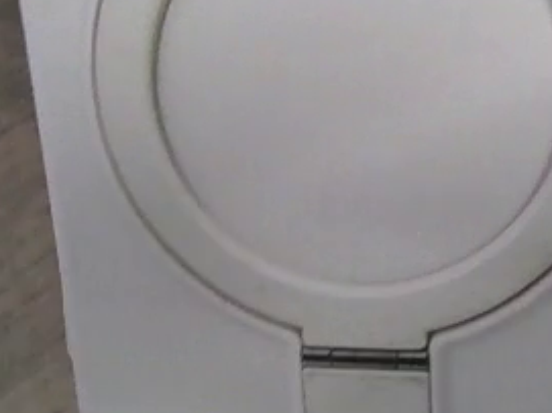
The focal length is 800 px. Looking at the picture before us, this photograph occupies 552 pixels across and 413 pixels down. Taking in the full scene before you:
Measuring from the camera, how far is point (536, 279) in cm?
8.3

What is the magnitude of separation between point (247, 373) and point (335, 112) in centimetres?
3.2

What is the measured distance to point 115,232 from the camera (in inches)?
3.73

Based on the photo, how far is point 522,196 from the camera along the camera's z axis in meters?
0.081

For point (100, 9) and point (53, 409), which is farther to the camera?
point (53, 409)

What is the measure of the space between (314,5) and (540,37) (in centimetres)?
2.3

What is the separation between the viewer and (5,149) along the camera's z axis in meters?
0.108

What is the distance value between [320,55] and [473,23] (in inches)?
0.63

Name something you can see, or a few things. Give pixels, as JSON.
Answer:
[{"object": "white ring case", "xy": [361, 70]}]

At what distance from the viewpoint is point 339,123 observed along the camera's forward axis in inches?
3.32

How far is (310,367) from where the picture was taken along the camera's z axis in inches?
3.61

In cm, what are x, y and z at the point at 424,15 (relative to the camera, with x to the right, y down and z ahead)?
(1.5, -1.9, 7.8)

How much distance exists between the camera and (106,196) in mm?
94

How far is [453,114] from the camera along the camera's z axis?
0.081 metres

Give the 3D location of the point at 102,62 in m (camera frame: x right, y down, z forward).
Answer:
(-0.019, -0.016, 0.088)

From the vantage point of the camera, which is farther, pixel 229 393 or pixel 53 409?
pixel 53 409

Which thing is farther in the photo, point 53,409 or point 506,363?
point 53,409

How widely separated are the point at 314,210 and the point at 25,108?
0.044 m
